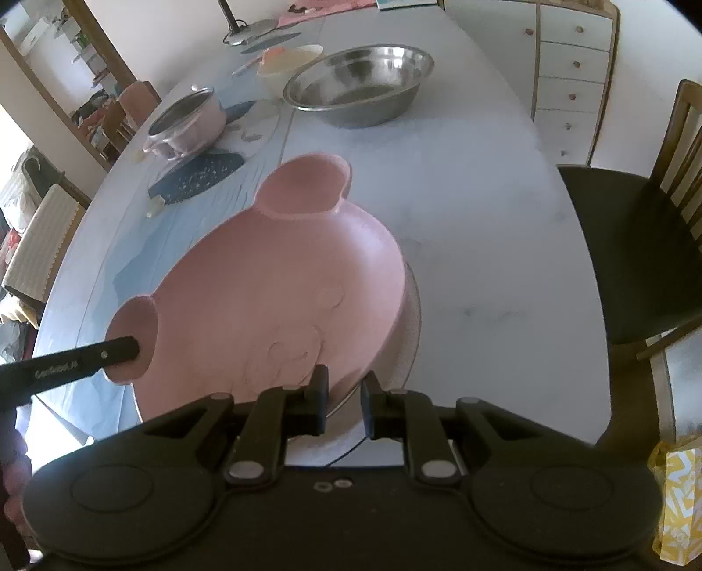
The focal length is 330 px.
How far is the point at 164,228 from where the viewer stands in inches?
14.74

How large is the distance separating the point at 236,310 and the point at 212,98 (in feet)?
1.239

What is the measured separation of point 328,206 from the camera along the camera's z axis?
20.0cm

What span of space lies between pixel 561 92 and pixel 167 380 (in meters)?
1.280

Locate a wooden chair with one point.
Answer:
(636, 246)

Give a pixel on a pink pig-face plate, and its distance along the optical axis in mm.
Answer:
(271,281), 205 mm

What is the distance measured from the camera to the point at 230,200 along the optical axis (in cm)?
35.8

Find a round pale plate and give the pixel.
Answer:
(411, 334)

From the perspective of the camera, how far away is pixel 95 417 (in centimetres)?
27.0

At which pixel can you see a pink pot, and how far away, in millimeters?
[188,123], 370 millimeters

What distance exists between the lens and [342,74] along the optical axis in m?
0.392

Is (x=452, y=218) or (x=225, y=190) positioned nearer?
(x=452, y=218)

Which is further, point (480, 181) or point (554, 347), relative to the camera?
point (480, 181)

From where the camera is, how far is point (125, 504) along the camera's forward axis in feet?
0.127

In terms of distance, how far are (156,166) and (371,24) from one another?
0.589 metres

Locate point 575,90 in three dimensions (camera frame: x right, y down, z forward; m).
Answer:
(0.793, -0.718, 0.736)

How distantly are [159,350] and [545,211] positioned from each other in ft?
1.078

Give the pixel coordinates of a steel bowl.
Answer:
(359, 84)

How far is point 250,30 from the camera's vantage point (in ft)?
2.553

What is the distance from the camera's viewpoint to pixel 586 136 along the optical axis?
2.940ft

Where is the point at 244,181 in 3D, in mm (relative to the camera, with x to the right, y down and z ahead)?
(-122, -143, 367)

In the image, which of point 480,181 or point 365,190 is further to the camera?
point 365,190
